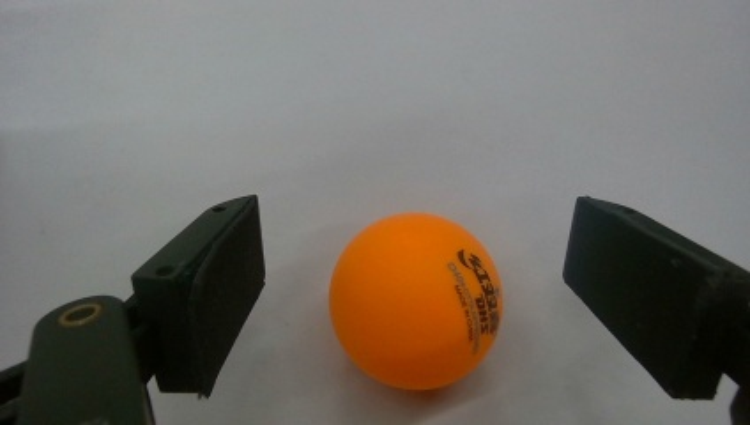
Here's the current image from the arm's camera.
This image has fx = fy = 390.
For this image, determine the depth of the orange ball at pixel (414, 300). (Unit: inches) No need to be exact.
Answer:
3
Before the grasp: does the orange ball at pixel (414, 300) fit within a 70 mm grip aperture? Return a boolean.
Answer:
true
